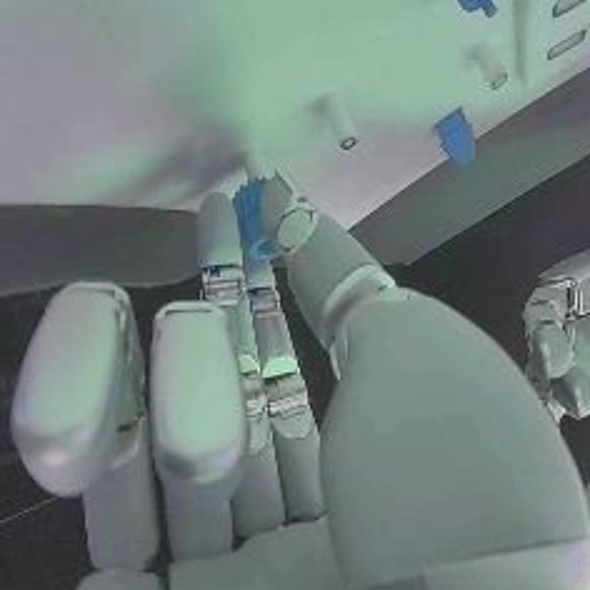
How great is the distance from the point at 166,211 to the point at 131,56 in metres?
0.08

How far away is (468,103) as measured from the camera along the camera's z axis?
175 mm

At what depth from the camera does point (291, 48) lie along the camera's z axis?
4.03 inches

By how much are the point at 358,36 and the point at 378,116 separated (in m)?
0.06

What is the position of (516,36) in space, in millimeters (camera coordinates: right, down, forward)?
(102, -103, 123)

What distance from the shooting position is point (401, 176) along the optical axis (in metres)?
0.24

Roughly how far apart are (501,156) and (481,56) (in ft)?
0.65

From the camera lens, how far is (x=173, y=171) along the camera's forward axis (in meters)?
0.13

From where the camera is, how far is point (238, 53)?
96 millimetres

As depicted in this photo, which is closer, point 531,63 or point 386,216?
point 531,63

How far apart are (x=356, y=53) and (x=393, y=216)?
23.2cm

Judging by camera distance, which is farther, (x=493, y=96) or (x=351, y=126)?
(x=493, y=96)

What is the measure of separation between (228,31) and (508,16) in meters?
0.12

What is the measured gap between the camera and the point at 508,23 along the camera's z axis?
0.12m

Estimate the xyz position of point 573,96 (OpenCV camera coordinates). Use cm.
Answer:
(22.9, -14.1, 20.4)

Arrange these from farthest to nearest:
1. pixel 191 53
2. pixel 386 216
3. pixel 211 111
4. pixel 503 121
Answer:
1. pixel 386 216
2. pixel 503 121
3. pixel 211 111
4. pixel 191 53

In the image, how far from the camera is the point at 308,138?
0.507 ft

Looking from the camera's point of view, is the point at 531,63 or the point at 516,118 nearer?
the point at 531,63

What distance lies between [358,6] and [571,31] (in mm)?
121

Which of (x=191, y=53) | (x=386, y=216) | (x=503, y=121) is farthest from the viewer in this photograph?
(x=386, y=216)

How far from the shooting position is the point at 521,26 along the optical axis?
0.369 ft

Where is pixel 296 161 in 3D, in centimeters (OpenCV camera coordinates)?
(0.0, -5.4, 16.7)

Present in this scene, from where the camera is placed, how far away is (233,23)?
8.6 cm
